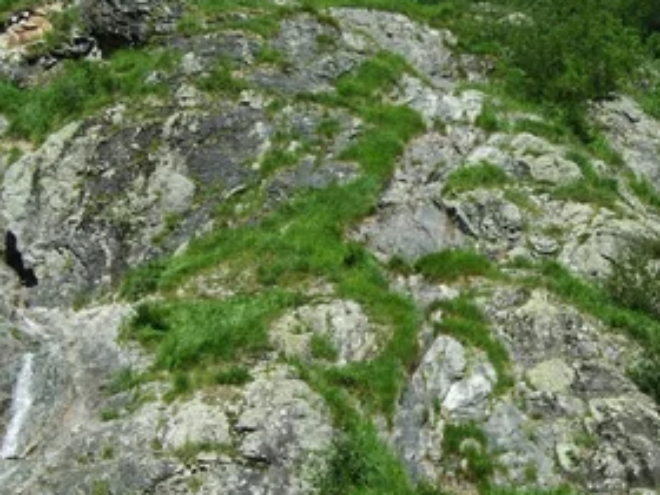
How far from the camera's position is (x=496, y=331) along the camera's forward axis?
24384 millimetres

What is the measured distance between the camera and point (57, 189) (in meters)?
31.3

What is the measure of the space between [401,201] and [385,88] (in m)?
6.99

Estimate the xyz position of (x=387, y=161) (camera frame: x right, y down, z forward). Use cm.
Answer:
(172, -252, 3177)

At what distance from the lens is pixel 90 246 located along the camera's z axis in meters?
29.6

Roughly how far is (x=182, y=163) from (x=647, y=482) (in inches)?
656

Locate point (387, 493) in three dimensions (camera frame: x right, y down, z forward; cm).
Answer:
(109, 465, 2007)

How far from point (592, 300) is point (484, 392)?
4.37 m

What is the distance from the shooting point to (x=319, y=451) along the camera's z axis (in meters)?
21.1

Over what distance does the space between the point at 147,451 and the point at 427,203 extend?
12.3 metres

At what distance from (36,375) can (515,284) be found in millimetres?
11163

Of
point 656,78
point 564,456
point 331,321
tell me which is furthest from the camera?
point 656,78

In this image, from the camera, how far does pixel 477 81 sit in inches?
1548

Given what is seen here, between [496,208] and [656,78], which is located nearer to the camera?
[496,208]

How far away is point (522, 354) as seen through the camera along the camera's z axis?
77.3 ft

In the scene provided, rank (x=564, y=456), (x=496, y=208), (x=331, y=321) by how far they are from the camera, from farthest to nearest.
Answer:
(x=496, y=208), (x=331, y=321), (x=564, y=456)

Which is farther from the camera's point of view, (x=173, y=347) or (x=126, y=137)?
(x=126, y=137)

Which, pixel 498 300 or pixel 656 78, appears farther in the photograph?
pixel 656 78

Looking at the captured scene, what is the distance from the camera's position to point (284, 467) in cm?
2076

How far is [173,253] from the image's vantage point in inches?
1141

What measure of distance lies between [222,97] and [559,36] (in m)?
13.0

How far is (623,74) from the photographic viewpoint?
40.5m

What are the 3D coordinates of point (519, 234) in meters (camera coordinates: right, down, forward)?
(5.10, -0.36, 28.56)
